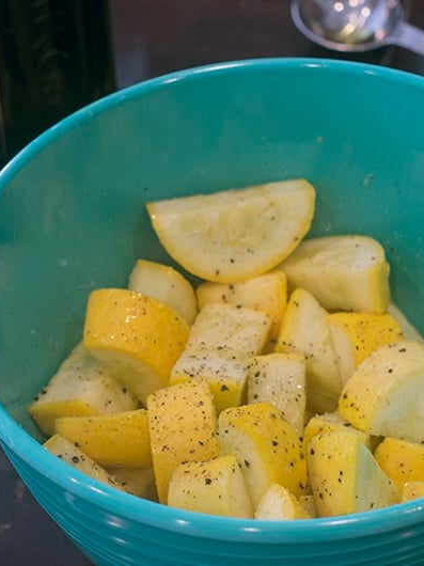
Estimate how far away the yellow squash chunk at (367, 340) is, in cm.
30.9
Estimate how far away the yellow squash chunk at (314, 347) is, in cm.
31.1
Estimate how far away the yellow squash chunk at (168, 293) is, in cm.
32.0
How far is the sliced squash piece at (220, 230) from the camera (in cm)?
32.2
